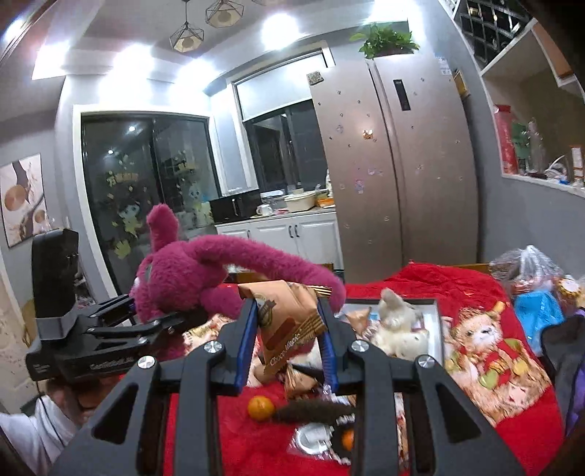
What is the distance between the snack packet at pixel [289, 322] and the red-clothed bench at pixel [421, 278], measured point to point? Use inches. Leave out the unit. 21
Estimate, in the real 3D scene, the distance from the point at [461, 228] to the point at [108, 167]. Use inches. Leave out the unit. 99
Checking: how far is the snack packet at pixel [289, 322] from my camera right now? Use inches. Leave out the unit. 4
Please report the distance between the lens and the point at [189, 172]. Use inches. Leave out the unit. 85
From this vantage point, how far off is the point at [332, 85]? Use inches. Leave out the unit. 41
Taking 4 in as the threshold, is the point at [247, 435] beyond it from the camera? Yes.
